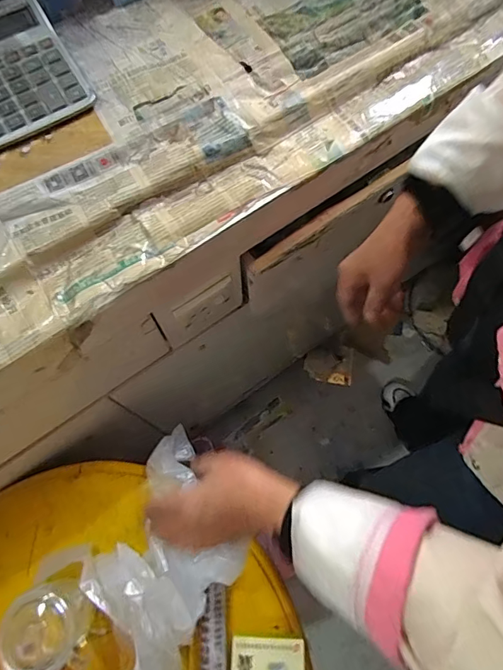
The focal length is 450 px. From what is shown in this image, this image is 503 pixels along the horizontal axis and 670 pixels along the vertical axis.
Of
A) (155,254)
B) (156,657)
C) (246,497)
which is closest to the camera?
(246,497)

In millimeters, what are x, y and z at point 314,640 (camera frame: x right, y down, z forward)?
(154, 743, 1195)

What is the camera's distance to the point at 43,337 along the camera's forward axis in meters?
0.439

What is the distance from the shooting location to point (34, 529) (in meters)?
0.671

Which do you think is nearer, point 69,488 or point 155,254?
point 155,254

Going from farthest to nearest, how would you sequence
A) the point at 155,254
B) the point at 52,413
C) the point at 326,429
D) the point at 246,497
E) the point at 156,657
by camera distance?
the point at 326,429, the point at 52,413, the point at 156,657, the point at 155,254, the point at 246,497

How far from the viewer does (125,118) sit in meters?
0.485

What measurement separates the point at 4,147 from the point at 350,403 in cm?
111.2

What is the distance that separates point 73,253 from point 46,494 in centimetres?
39.8

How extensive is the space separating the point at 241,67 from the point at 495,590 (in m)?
0.550

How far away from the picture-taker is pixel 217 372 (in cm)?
127.4

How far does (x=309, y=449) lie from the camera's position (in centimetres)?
130.7

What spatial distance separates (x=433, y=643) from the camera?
1.036 ft

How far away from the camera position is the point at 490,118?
380 millimetres

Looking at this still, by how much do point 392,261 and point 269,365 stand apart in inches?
35.62

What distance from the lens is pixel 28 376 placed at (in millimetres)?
473

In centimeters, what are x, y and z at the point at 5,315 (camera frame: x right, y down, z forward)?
(-24.2, -2.1, 44.4)

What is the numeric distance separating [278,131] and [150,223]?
18.7 cm

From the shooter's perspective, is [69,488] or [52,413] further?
[69,488]

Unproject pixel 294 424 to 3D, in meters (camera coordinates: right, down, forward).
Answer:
(0.121, 0.251, 1.336)

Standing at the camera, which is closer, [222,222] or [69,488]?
[222,222]

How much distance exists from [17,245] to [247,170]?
257 mm

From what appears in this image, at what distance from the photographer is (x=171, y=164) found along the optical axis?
0.482 m
